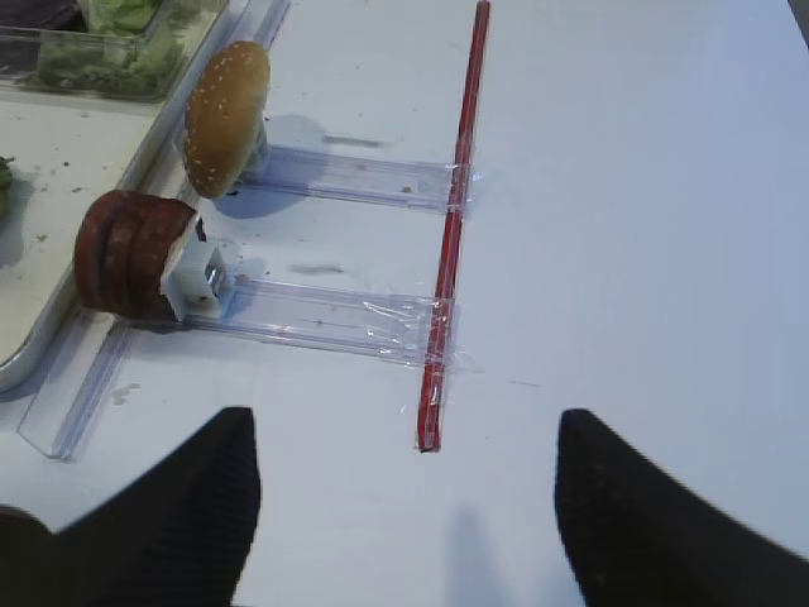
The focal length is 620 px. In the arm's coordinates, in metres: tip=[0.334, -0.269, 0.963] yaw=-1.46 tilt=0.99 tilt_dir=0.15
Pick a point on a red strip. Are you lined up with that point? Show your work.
Red strip: pixel (431, 401)
Spot straight below the gripper: (424, 599)
Offset right in the image ≈ 0.005 m
Offset up in the image ≈ 0.089 m
Image right, in the arm's axes = (cos(yaw), sin(yaw)) = (cos(-1.46), sin(-1.46)) = (0.111, -0.994)
Image up, in the arm's axes = (-sin(yaw), cos(yaw)) = (0.994, 0.111)
Move = offset right * image right + offset up * image up = 0.005 * (0.111, -0.994) + 0.089 * (0.994, 0.111) = (0.089, 0.005) m
Goal = tip + move = (0.334, -0.269) + (0.089, 0.005) = (0.423, -0.264) m
Length of the move = sqrt(0.089^2 + 0.005^2) = 0.089 m
Lined up (within 0.02 m)? 0.089 >= 0.02, so no
